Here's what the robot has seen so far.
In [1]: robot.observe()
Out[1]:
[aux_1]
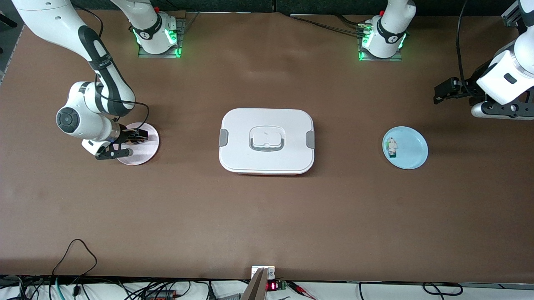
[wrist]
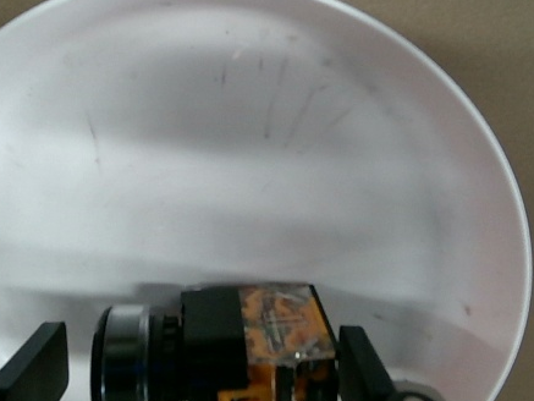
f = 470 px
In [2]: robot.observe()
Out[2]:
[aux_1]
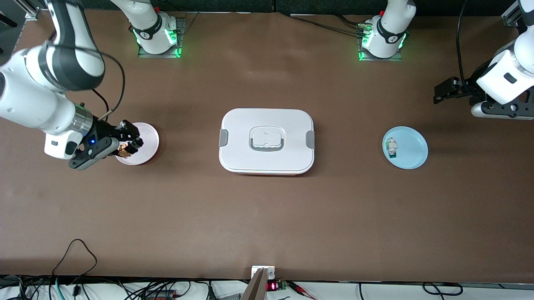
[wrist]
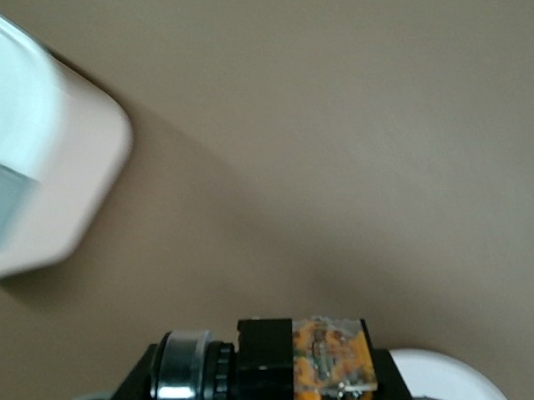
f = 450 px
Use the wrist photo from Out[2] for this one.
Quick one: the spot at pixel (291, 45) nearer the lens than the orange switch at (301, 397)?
No
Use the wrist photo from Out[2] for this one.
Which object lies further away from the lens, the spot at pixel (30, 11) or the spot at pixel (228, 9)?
The spot at pixel (30, 11)
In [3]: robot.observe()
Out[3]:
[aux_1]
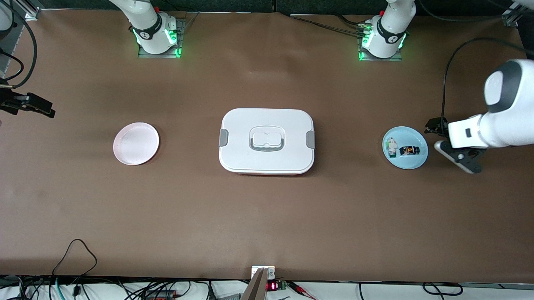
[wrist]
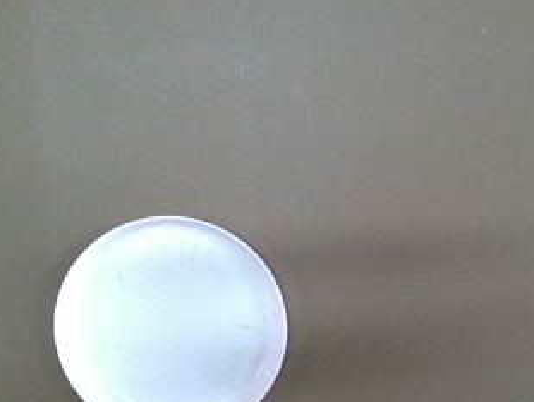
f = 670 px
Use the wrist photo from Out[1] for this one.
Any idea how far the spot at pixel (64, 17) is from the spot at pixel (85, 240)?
7.1 centimetres
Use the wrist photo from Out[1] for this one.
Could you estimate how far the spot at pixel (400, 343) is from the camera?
16.3 centimetres
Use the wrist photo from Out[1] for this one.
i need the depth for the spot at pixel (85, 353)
16.9 centimetres
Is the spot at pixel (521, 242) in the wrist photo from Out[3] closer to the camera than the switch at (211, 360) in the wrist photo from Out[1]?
No
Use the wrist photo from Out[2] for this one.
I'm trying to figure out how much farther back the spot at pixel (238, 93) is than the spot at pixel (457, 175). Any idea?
6.2 centimetres
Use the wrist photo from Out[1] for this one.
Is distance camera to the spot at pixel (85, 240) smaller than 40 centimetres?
Yes
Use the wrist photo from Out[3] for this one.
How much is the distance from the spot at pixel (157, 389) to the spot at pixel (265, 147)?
21.8 centimetres
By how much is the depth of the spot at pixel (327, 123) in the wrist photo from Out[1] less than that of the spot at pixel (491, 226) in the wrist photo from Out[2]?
24.5 centimetres
